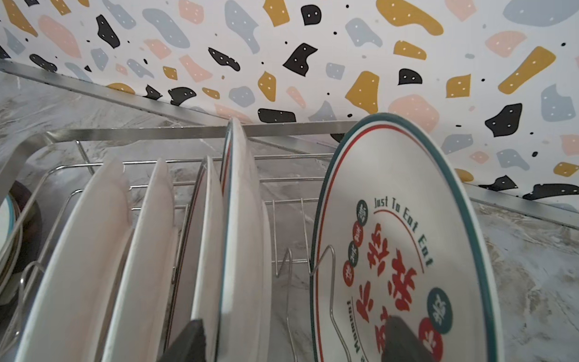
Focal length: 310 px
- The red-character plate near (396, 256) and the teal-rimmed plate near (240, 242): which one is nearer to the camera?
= teal-rimmed plate
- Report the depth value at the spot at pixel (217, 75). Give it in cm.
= 41.1
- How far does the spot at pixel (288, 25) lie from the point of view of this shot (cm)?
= 32.6
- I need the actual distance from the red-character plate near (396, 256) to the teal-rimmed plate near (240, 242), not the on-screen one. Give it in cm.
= 11.3
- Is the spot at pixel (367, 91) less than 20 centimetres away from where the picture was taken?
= No
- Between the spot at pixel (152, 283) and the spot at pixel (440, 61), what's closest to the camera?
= spot at pixel (152, 283)
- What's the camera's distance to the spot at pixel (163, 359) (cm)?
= 7.9
